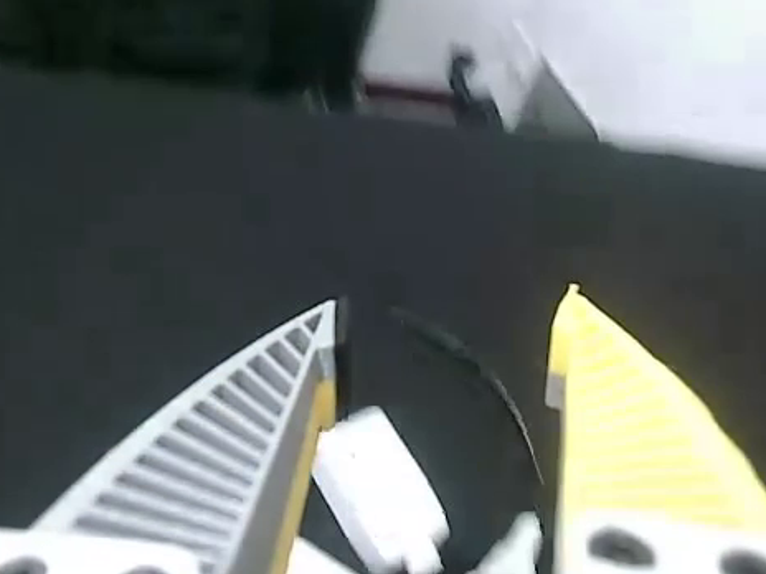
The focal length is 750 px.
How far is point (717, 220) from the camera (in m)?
0.463
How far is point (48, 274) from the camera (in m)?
0.315
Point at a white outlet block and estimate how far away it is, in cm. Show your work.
Pixel: (378, 494)
Edges: (340, 525), (425, 477)
Size in the image = √((425 - 340)² + (525 - 477)²) = 98 px
Physical size ≈ 3.3 cm
Distance = focal length × physical size / size in the image = 750 × 3.3 / 98 = 25.3 cm
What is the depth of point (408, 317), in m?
0.343
